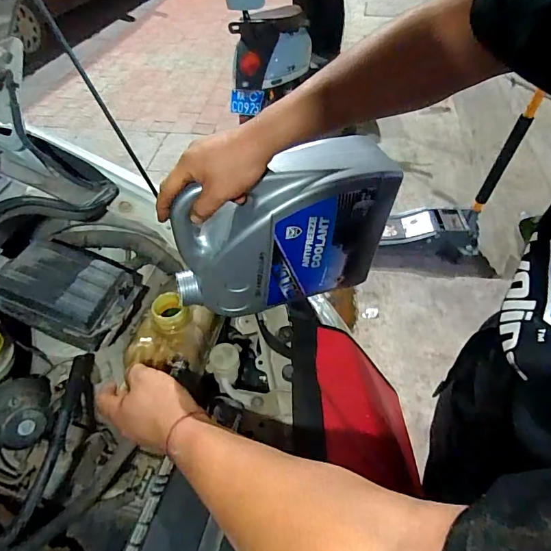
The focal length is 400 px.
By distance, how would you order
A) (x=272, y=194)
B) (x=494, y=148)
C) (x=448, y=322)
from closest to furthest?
1. (x=272, y=194)
2. (x=448, y=322)
3. (x=494, y=148)

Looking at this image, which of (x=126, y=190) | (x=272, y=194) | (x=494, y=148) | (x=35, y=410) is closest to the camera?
(x=272, y=194)

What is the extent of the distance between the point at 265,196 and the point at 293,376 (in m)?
0.27

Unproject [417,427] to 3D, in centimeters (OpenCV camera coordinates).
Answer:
(45.5, 47.5, 135.2)

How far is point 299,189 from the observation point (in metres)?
0.45

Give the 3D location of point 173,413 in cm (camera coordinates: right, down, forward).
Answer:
(-9.9, 13.1, 40.7)

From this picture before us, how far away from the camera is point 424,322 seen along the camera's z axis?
5.177ft

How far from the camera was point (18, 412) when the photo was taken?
0.53 meters

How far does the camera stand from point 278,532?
0.26 m

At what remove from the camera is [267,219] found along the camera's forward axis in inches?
17.83

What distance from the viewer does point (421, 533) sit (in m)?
0.23

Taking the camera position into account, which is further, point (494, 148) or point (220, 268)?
point (494, 148)

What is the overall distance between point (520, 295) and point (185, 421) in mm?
313

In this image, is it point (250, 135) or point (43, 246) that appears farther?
point (43, 246)

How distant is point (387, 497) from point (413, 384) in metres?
1.25

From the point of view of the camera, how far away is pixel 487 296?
1589 mm

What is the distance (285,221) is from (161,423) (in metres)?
0.24

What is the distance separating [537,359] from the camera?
291 mm

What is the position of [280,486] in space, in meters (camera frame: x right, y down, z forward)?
(0.003, 0.138, 0.286)

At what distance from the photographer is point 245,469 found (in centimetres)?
31.6

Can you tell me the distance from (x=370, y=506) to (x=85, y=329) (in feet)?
1.39

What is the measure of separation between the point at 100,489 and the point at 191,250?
0.37 metres

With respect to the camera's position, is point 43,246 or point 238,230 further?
point 43,246
